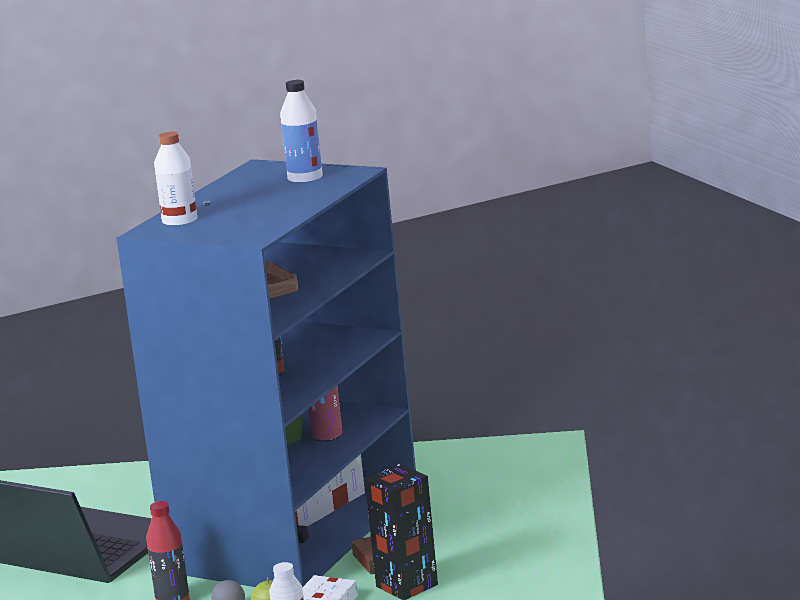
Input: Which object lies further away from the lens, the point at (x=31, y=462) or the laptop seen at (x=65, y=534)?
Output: point at (x=31, y=462)
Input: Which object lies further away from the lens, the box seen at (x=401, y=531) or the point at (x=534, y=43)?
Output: point at (x=534, y=43)
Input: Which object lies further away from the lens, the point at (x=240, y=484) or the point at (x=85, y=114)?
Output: point at (x=85, y=114)
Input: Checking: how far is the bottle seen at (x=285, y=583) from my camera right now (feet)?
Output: 10.8
